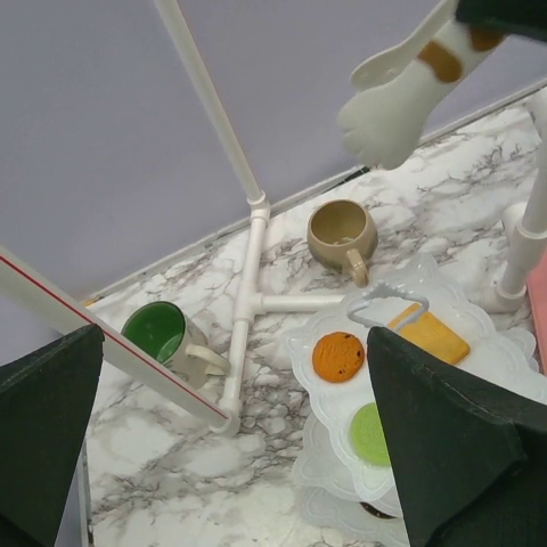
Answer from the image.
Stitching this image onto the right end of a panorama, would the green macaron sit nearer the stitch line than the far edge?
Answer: no
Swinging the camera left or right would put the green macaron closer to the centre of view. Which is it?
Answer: right
